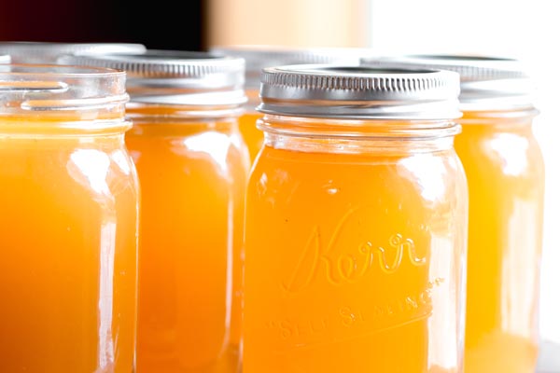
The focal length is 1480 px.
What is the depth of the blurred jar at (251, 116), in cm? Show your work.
Edge pixels: (211, 51), (362, 51)
True size ≈ 8.4 cm
Apparent size = 362 - 211 = 151 px
Depth = focal length × true size / apparent size = 1480 × 8.4 / 151 = 82.3 cm
